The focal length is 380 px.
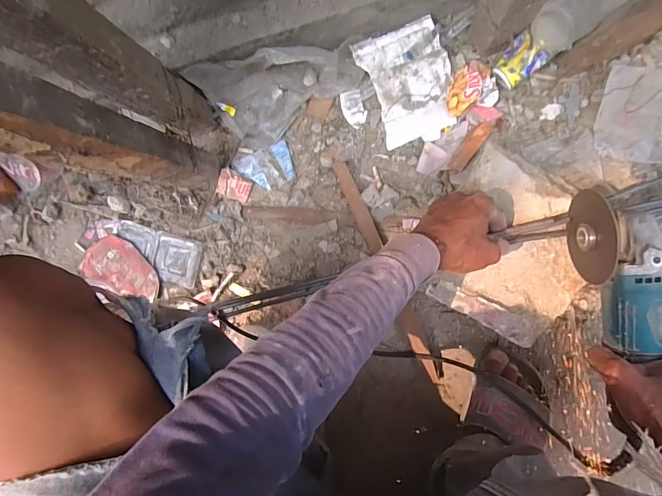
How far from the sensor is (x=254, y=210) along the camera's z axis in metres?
0.643

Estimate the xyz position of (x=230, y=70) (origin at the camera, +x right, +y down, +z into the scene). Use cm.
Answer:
(-14.9, -26.4, 57.4)

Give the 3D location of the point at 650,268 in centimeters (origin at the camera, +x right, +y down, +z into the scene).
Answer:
(31.1, 2.0, 37.5)

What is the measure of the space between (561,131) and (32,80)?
627 millimetres

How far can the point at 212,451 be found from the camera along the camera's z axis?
0.234 meters

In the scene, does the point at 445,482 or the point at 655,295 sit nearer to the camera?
the point at 655,295

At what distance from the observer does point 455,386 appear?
1.858 ft

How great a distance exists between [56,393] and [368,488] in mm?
446

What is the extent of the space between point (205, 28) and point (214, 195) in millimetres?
242

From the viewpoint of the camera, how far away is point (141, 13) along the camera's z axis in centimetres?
50.8

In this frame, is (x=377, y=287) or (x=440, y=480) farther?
(x=440, y=480)

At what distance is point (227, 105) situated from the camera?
24.19 inches

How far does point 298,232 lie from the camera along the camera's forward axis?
622mm

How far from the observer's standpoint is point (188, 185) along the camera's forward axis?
23.56 inches

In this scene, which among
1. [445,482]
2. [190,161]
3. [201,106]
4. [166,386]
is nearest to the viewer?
[166,386]

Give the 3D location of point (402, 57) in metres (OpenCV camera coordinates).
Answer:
(0.107, -0.288, 0.581)

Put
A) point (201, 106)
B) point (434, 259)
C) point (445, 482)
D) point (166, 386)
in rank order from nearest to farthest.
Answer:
point (166, 386)
point (434, 259)
point (445, 482)
point (201, 106)

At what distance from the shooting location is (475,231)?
39.6 centimetres

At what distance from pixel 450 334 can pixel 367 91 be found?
40.0cm

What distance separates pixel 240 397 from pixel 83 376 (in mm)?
112

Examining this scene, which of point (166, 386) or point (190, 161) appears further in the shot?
point (190, 161)

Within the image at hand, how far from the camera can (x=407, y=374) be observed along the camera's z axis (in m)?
0.593

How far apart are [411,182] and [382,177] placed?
0.047 metres
